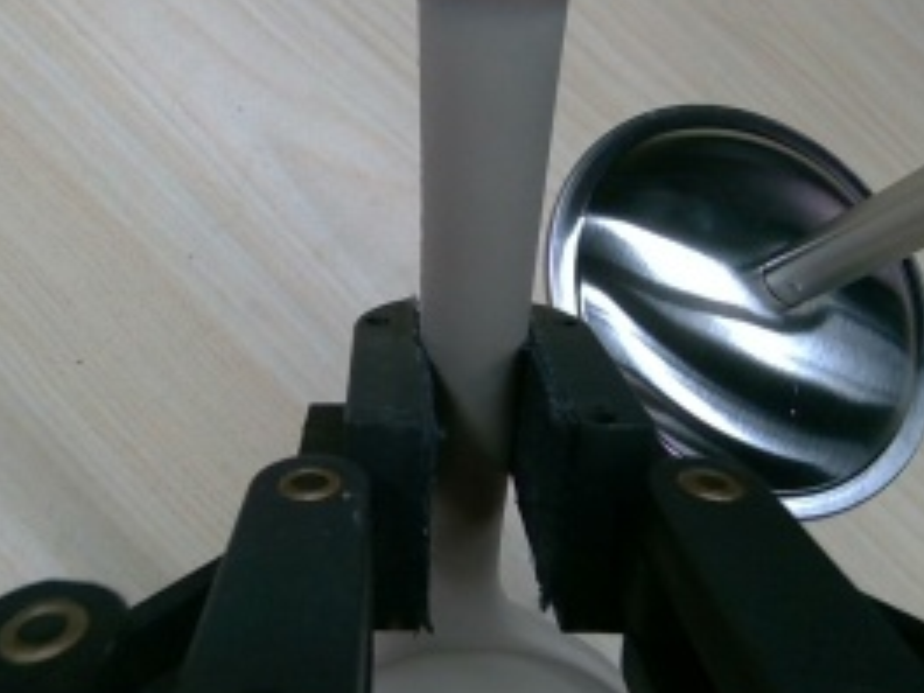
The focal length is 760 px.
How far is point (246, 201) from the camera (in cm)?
23.5
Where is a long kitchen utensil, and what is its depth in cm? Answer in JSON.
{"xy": [491, 162], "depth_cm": 7.5}
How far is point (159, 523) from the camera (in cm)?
20.2
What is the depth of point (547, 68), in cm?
7.1
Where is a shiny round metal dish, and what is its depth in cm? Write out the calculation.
Location: (712, 334)
Edge pixels: (608, 135), (906, 460)
Apparent size = √((906 - 608)² + (460 - 135)²) = 441 px
Physical size ≈ 14.8 cm
Depth = focal length × physical size / apparent size = 760 × 14.8 / 441 = 25.5 cm
